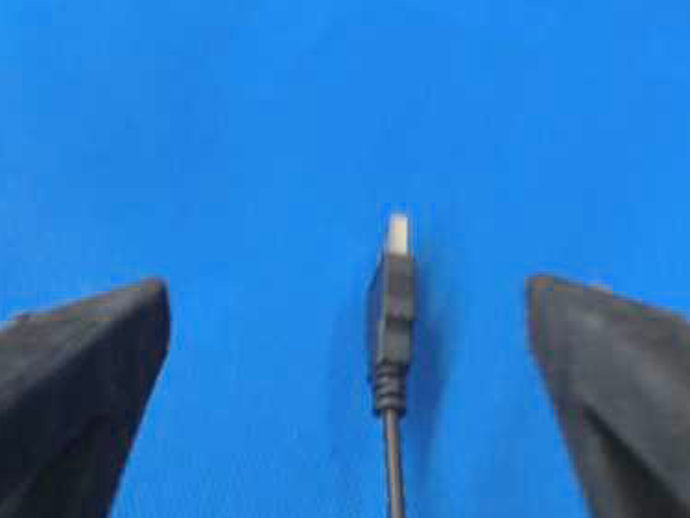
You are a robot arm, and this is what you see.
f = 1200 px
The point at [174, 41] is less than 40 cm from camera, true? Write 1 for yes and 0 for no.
1
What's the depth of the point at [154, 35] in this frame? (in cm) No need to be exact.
around 30 cm
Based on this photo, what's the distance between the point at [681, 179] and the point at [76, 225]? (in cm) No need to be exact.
around 15 cm
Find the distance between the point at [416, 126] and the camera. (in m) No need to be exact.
around 0.29 m
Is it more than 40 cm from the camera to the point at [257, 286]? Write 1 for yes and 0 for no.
0
